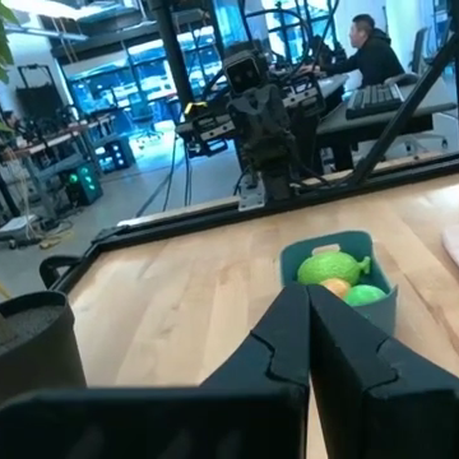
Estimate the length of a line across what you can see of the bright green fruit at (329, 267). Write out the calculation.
Actual size ≈ 7.7 cm
Endpoints: (300, 267), (369, 268)
Apparent size = √((369 - 300)² + (268 - 267)²) = 69 px
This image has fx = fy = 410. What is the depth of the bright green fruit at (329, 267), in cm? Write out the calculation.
Depth = focal length × actual size / apparent size = 410 × 7.7 / 69 = 45.8 cm
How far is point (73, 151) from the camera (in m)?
4.863
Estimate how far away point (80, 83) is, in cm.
467.0
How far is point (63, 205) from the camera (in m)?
4.568
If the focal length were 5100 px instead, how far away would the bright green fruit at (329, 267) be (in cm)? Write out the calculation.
Depth = focal length × actual size / apparent size = 5100 × 7.7 / 69 = 569.1 cm
